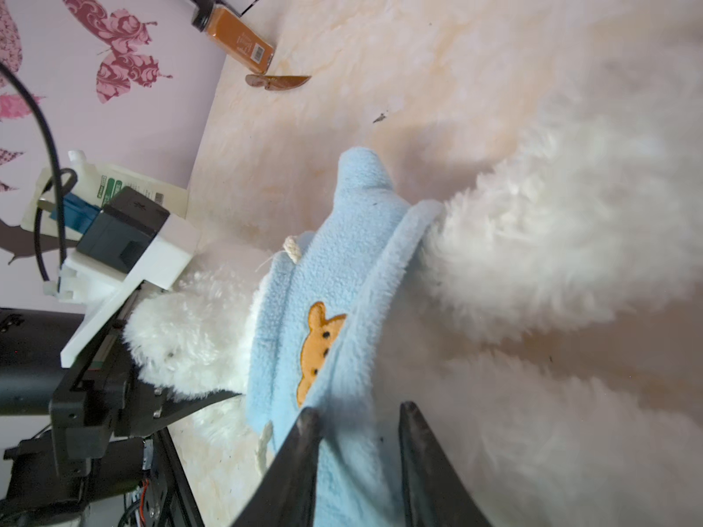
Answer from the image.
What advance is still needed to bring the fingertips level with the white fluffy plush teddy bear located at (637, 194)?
About 0.010 metres.
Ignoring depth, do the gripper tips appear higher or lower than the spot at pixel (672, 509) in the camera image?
Higher.
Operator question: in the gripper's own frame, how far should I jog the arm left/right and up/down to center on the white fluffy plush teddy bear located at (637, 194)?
0.071 metres right / 0.066 metres up.
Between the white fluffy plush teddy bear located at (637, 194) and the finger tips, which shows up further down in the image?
The finger tips.
